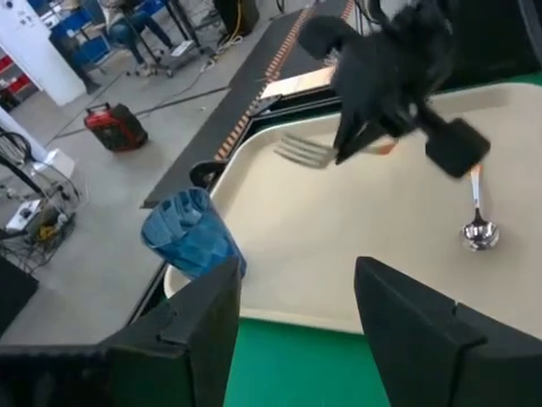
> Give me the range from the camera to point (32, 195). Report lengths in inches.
138.0 inches
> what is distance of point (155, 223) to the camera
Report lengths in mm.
431 millimetres
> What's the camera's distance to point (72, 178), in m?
3.834 metres
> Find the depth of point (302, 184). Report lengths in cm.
53.5 centimetres
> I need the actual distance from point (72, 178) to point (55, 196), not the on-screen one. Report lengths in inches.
19.3 inches
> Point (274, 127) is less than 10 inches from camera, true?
no
